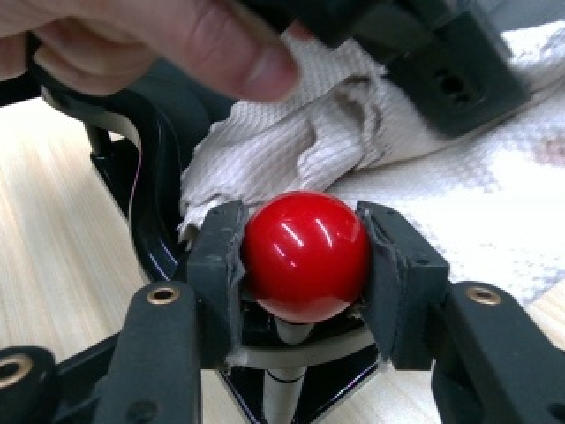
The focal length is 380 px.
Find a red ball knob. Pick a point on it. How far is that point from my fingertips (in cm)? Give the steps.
Where the fingertips would meet: at (296, 234), depth: about 11.2 cm
Red ball knob: at (308, 257), depth: about 7.4 cm
Forward = object depth - fingertip depth = 7.4 - 11.2 = -3.8 cm
Right of the fingertips: about -0.1 cm
Down from the fingertips: about 0.2 cm
Total distance = sqrt(forward^2 + right^2 + down^2) = sqrt((-3.8)^2 + (-0.1)^2 + 0.2^2) = 3.8 cm
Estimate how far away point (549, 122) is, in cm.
12.0
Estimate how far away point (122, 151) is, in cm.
31.7
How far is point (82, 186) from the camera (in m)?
0.31
